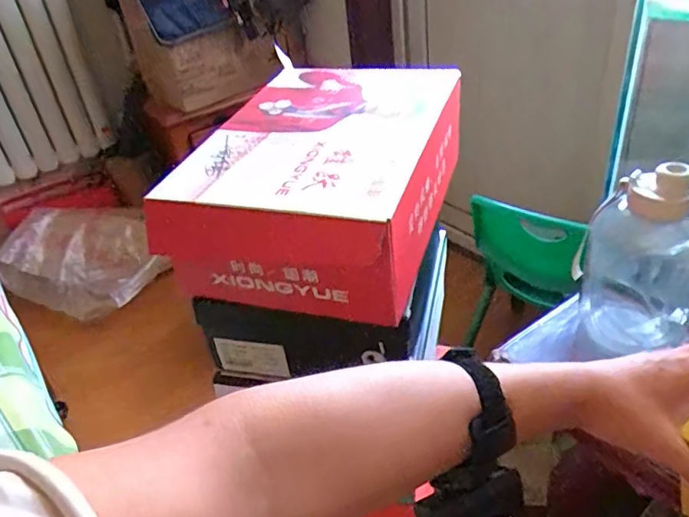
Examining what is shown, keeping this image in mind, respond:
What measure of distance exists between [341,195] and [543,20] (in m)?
1.013

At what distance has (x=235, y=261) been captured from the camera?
1.688 feet

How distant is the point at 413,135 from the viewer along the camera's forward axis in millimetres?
526

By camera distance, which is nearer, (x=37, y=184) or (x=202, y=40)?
(x=202, y=40)

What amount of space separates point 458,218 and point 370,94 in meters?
1.077

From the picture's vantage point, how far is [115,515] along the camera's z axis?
0.725 feet

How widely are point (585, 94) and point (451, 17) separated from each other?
0.377 meters

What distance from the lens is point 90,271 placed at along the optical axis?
1.668 meters

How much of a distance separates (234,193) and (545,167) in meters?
1.195

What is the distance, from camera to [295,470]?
27.9cm

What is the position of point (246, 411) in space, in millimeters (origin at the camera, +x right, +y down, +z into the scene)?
(-49, 77, 281)

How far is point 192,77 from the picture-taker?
1.607 metres

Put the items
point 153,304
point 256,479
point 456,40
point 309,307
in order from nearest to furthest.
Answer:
point 256,479 → point 309,307 → point 456,40 → point 153,304

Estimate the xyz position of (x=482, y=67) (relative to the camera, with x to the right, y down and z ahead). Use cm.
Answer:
(33.5, -46.3, 135.4)

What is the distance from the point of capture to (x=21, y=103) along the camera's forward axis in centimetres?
151.4

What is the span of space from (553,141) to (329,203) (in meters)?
1.140

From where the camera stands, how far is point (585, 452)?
2.944ft

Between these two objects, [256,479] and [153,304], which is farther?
[153,304]

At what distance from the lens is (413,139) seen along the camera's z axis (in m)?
0.522

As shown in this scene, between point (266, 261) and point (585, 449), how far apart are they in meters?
0.679

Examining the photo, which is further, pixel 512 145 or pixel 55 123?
pixel 55 123

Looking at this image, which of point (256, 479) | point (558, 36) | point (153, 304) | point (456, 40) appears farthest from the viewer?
point (153, 304)

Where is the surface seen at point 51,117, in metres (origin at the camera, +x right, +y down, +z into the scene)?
(-0.845, -0.406, 1.605)
